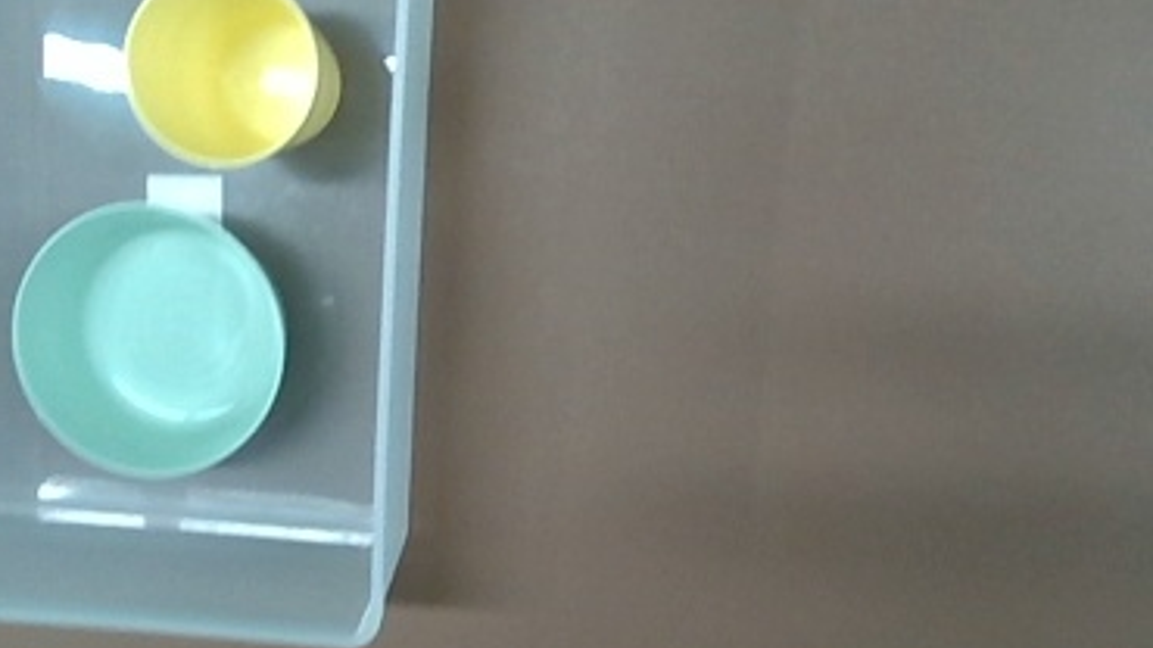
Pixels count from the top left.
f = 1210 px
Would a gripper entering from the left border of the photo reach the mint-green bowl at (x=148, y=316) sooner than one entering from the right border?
yes
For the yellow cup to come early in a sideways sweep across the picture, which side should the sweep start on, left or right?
left
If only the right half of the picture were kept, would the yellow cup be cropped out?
yes
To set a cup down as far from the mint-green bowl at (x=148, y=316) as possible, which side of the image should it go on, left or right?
right
